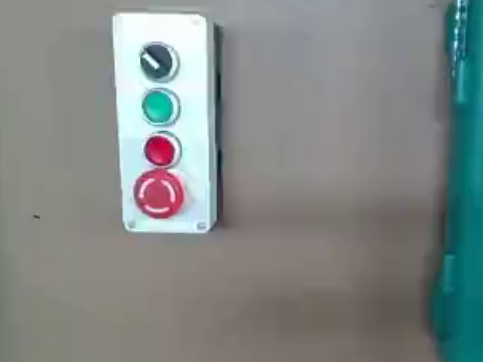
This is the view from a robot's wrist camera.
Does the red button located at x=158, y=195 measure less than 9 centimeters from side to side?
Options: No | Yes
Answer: Yes
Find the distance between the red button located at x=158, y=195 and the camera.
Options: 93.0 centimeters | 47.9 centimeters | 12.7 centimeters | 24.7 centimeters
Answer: 47.9 centimeters
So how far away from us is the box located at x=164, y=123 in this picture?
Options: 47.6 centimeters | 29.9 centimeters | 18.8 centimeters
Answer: 47.6 centimeters
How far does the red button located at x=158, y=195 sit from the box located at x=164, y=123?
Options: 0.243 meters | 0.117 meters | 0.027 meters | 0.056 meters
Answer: 0.056 meters
